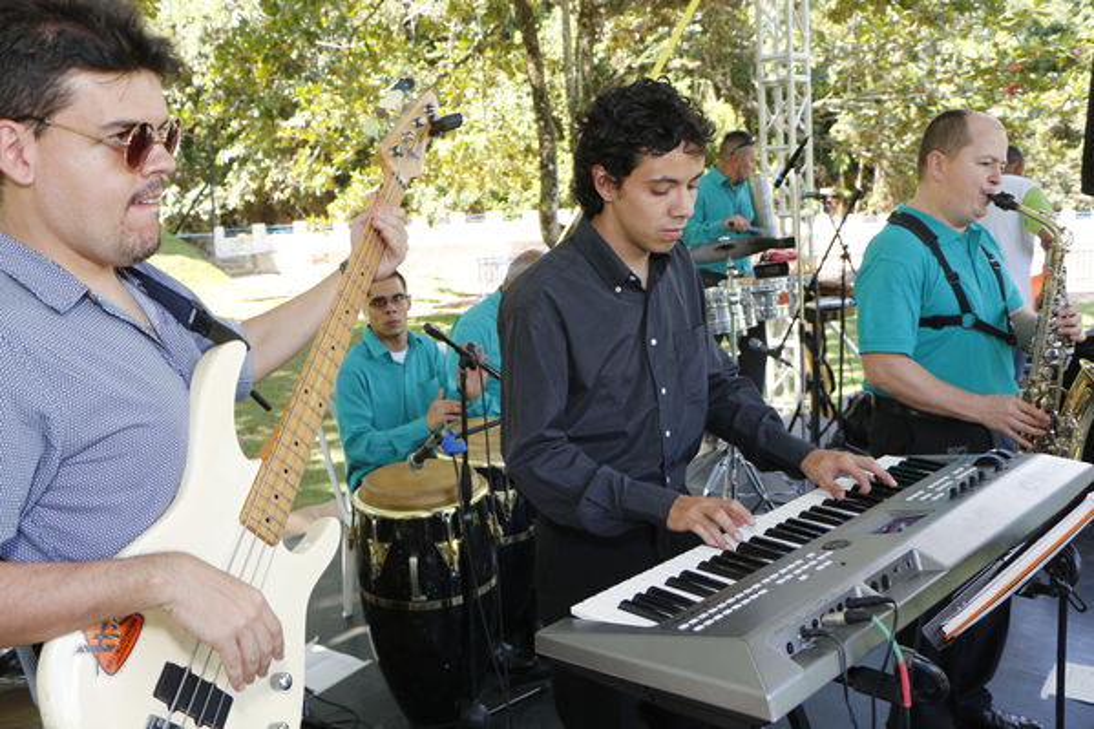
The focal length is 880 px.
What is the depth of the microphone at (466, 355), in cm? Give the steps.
Edge pixels: (427, 322), (501, 380)
Actual span parallel to the image plane ≈ 33.8 cm
Apparent span = √((501 − 427)² + (380 − 322)²) = 94 px
Depth = focal length × actual span ÷ apparent span = 880 × 33.8 ÷ 94 = 316.4 cm
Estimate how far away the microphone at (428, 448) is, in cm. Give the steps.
Edge pixels: (444, 431), (410, 466)
Actual span parallel to the image plane ≈ 19.9 cm
Apparent span = √((444 − 410)² + (466 − 431)²) = 49 px
Depth = focal length × actual span ÷ apparent span = 880 × 19.9 ÷ 49 = 357.4 cm
